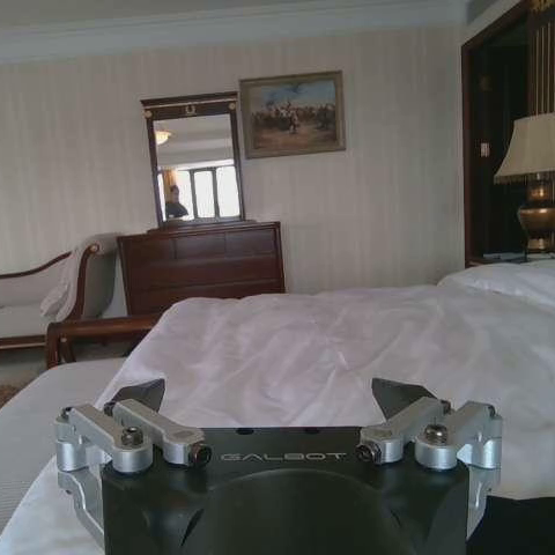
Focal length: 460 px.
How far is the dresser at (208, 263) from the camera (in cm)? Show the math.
Real size ≈ 114.6 cm
Opposite edges: (122, 275), (280, 254)
Size in the image = √((280 - 122)² + (275 - 254)²) = 159 px
Depth = focal length × real size / size in the image = 460 × 114.6 / 159 = 331.5 cm
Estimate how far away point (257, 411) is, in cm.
75.5
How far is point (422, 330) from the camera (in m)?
1.119
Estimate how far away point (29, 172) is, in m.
3.604
